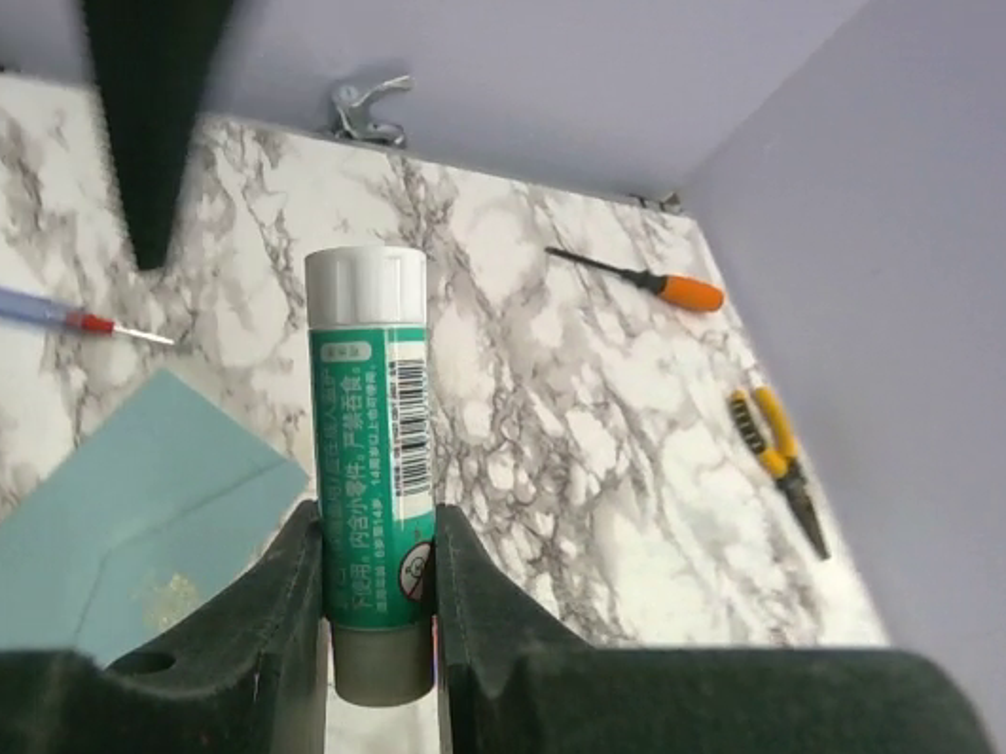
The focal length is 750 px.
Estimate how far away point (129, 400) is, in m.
0.423
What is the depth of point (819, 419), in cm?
69.5
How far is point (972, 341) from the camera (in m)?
0.580
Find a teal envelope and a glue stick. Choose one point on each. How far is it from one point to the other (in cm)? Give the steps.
Teal envelope: pixel (163, 504), depth ≈ 40.4 cm
Glue stick: pixel (366, 292), depth ≈ 11.2 cm
Difference in the image plane ≈ 14.6 cm
Depth difference = 40.4 − 11.2 = 29.2 cm
Total distance = √(difference in the image plane² + depth difference²) = √(14.6² + 29.2²) = 32.6 cm
